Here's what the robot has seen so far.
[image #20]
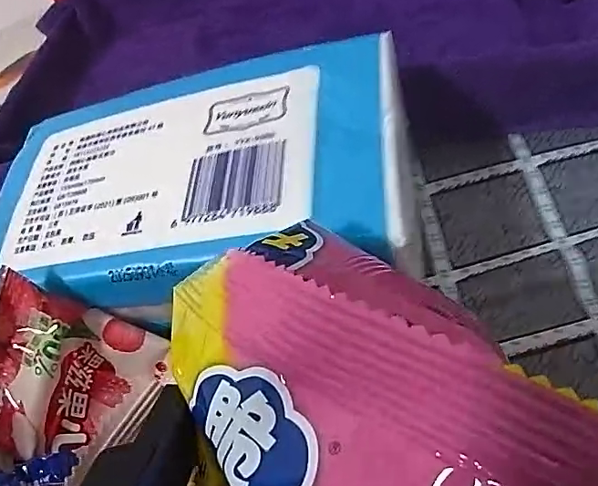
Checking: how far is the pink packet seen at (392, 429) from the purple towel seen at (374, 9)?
That's roughly 10.4 inches.
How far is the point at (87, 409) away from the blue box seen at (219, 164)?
Roughly 3.4 inches.
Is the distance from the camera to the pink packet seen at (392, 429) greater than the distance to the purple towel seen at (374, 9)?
nope
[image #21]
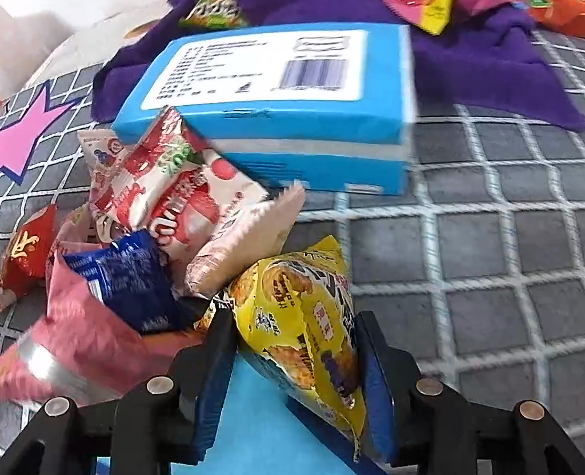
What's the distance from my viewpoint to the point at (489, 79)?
About 7.2 inches.
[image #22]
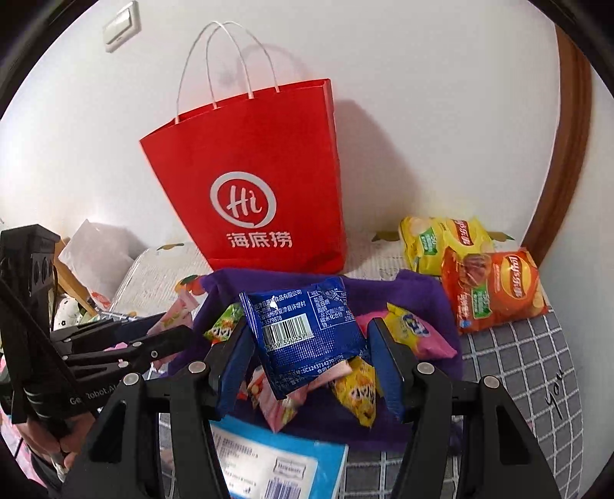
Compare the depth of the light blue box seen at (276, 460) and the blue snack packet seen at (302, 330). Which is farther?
Farther: the light blue box
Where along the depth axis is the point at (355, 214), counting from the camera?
It's roughly 16.4 inches from the lens.
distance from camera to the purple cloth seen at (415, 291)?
Close to 11.3 inches.
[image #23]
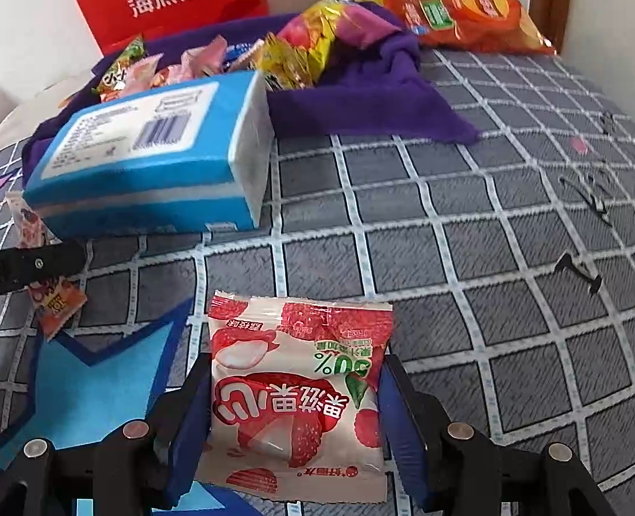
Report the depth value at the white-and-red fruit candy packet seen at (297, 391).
Roughly 3.9 inches from the viewpoint.
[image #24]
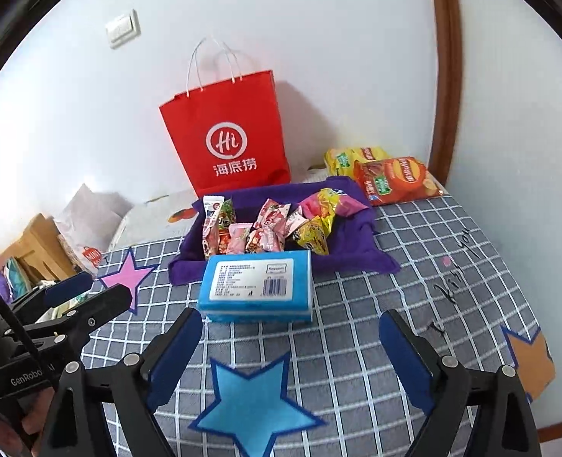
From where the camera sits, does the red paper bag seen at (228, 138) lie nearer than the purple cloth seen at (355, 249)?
nope
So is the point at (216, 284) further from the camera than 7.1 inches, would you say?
yep
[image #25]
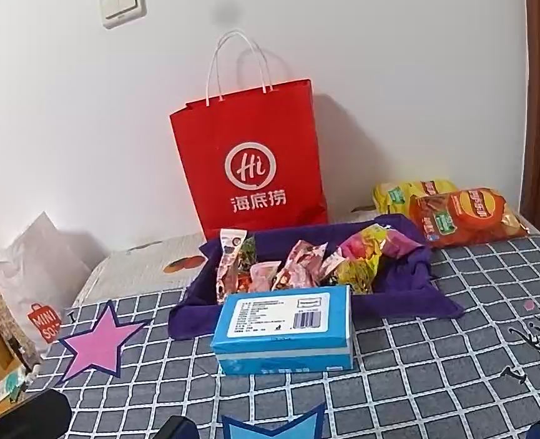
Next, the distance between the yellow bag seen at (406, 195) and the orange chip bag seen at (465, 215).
That's roughly 4.9 inches.
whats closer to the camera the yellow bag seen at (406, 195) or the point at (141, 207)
It looks like the yellow bag seen at (406, 195) is nearer.
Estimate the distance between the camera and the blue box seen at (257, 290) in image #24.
It's 11.7 inches away.
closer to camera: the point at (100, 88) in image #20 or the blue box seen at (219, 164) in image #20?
The blue box seen at (219, 164) in image #20 sits closer.
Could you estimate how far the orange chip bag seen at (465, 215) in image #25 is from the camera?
Around 22.6 inches.
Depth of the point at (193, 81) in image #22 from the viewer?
Estimated at 9.8 inches.
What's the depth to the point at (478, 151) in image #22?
Maybe 11.6 inches.
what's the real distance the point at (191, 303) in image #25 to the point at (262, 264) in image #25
~4.5 inches
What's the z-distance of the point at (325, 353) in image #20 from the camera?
Its depth is about 3.3 inches.
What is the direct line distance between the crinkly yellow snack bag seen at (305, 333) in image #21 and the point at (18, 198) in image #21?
Roughly 11.3 inches.
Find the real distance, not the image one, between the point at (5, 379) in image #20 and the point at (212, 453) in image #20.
It's about 3.9 inches.
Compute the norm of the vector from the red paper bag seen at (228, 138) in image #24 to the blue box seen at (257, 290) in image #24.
Straight line: 12.2 inches.
